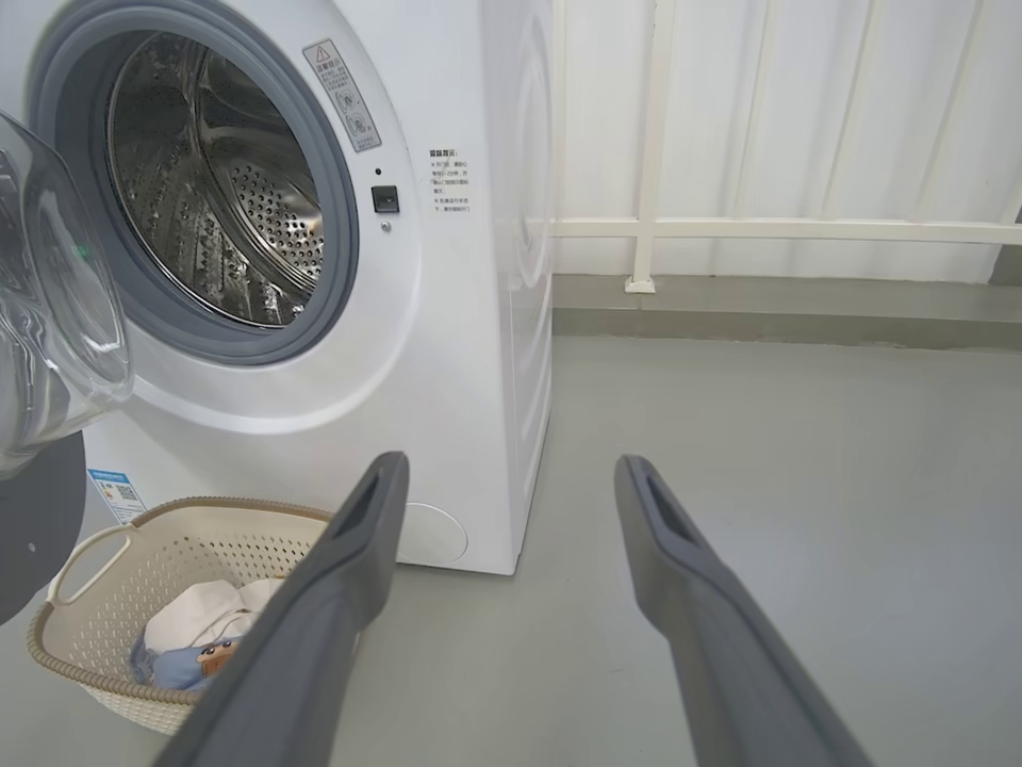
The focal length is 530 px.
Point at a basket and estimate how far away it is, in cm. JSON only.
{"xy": [203, 539], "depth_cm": 62.5}
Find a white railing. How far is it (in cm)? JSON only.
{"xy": [648, 227], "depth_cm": 113.9}
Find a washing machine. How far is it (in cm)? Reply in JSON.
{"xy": [369, 190], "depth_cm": 43.2}
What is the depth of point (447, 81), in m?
0.36
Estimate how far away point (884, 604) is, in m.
0.56
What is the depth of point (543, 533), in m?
0.69
